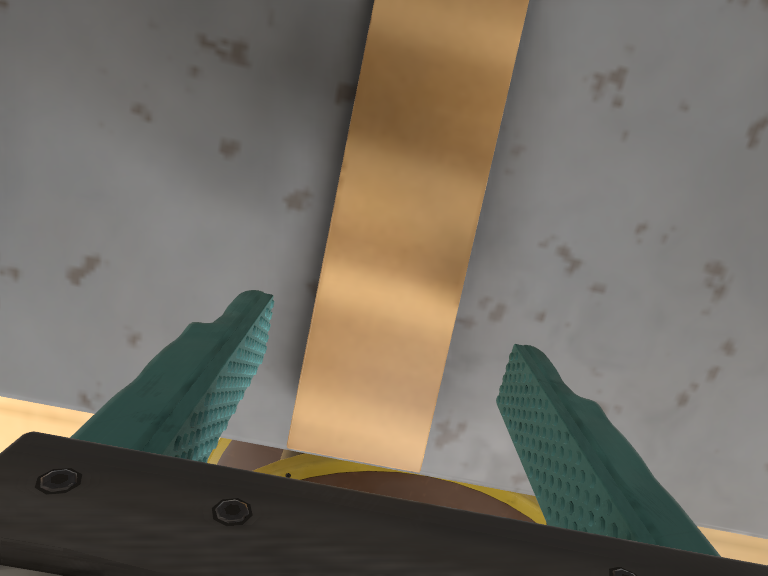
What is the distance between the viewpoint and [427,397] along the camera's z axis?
0.747ft

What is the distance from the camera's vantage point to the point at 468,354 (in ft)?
0.86

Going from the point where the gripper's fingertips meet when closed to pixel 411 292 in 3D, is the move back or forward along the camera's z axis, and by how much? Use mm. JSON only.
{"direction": "forward", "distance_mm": 37}

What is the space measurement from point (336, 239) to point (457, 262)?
0.05 m

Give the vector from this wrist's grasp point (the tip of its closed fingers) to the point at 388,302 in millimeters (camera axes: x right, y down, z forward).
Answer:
(0, -16, 37)

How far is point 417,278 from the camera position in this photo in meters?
0.22

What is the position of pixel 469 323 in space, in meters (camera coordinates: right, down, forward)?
(0.042, 0.017, 0.257)

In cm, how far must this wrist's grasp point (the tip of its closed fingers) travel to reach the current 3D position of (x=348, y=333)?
4.2

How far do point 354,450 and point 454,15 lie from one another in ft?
0.60

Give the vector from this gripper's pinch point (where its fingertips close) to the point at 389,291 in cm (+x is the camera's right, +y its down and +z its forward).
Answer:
(0.1, -2.0, 3.7)

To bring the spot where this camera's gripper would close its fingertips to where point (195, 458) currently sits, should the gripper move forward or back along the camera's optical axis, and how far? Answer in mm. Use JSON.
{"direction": "back", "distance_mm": 74}

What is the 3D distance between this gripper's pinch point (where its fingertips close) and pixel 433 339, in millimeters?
44

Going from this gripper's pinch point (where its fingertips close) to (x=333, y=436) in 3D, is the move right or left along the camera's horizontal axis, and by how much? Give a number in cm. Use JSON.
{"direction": "left", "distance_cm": 2.3}

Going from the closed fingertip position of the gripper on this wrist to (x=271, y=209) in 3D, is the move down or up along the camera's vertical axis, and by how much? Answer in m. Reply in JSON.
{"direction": "up", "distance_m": 0.058}

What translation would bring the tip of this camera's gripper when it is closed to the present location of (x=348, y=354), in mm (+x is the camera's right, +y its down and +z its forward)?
(-17, 7, 40)

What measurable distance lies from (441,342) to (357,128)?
0.312 ft

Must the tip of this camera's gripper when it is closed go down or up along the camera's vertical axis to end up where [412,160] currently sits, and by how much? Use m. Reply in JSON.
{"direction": "up", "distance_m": 0.074}

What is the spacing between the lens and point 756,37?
22.1 cm

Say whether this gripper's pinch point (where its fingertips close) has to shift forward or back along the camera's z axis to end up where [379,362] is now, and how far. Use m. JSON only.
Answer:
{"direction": "forward", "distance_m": 0.040}

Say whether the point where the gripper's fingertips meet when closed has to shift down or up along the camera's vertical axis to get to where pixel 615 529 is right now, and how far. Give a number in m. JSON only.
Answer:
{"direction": "down", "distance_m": 0.024}
